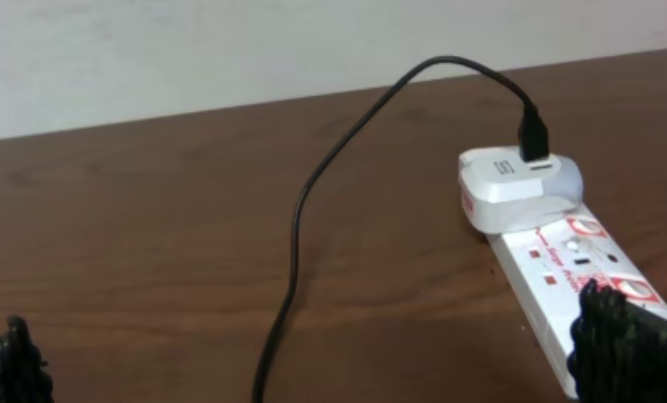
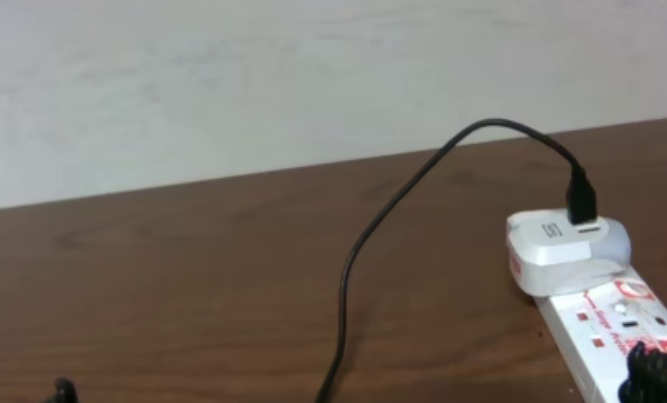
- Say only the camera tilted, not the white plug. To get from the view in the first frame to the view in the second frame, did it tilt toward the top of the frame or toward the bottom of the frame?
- Toward the top of the frame
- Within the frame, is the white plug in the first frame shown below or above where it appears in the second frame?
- Above
